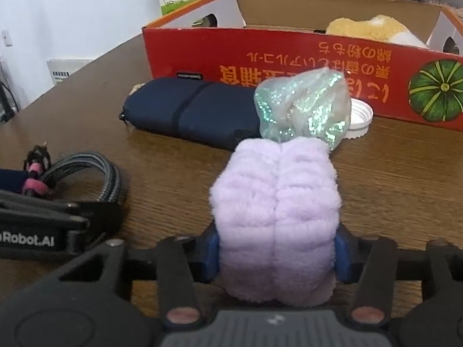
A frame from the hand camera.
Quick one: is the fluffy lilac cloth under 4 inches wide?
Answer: yes
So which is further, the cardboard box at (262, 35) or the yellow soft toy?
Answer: yellow soft toy
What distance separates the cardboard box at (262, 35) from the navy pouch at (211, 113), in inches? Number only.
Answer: 3.1
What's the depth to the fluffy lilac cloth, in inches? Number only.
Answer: 4.8
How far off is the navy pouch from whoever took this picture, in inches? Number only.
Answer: 9.1
